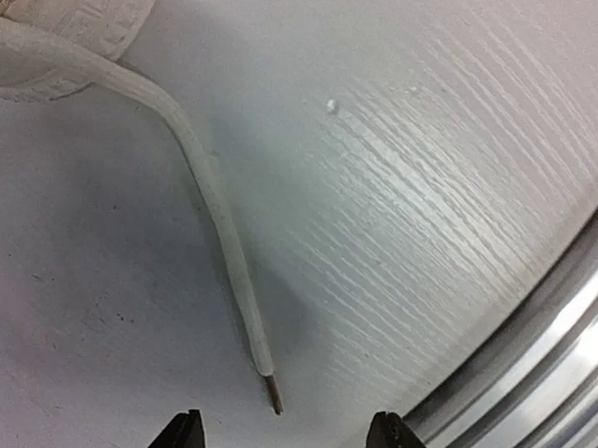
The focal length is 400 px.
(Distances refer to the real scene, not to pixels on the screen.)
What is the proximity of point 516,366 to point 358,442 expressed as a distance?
0.219 feet

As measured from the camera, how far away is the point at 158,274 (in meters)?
0.12

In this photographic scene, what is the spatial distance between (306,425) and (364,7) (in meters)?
0.14

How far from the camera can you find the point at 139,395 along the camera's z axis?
0.432 ft

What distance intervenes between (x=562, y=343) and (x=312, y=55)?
5.14 inches

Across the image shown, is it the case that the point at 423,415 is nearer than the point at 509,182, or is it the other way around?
the point at 509,182

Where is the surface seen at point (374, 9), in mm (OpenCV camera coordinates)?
(22, -60, 101)

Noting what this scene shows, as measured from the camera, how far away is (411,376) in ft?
0.43

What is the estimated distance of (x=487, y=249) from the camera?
0.395ft

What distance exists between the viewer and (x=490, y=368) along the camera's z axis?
12.8cm

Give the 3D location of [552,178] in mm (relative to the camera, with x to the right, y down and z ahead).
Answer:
(84, -15, 114)

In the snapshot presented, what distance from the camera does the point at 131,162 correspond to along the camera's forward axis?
4.32 inches

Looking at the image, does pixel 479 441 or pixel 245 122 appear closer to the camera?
pixel 245 122

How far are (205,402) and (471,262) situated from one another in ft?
0.34

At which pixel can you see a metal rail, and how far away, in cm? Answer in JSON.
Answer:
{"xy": [584, 350], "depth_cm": 12.0}

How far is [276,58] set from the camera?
10.4 centimetres

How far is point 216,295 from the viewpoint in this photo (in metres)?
0.12
